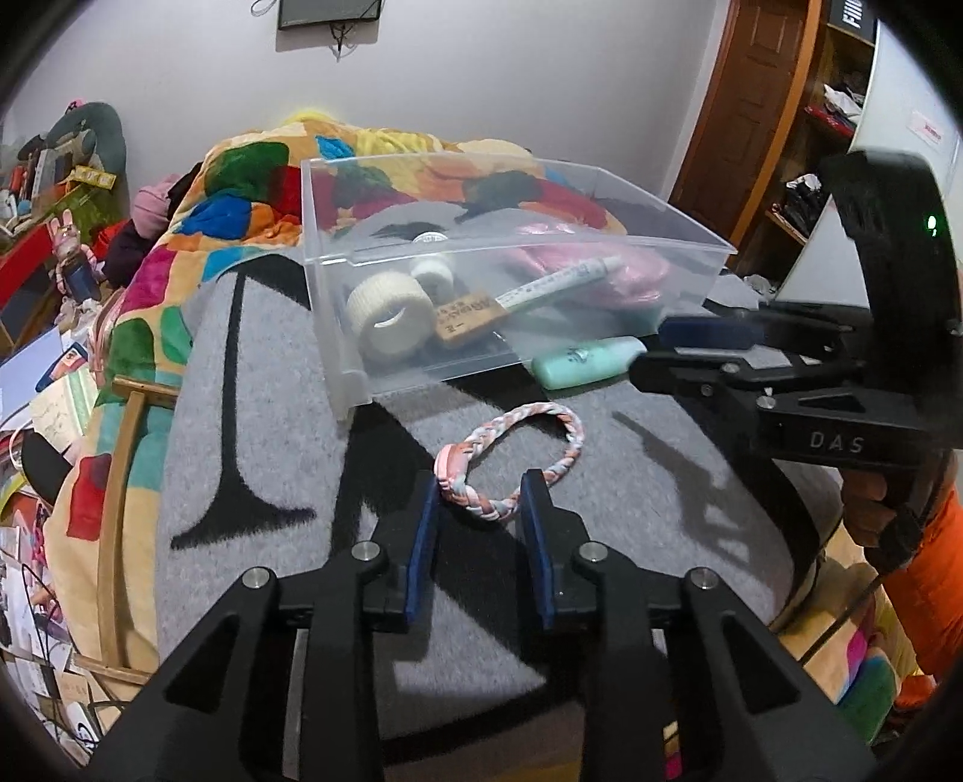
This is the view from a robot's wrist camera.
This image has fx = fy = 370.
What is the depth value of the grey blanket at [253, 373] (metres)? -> 0.161 m
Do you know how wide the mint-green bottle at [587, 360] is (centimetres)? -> 2.2 cm
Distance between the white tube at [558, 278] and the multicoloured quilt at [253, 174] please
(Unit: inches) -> 24.2 in
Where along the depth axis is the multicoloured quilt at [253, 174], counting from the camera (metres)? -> 0.462 m
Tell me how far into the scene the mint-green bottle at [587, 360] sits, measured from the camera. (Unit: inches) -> 6.9 in
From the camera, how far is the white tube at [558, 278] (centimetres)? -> 15.2 cm
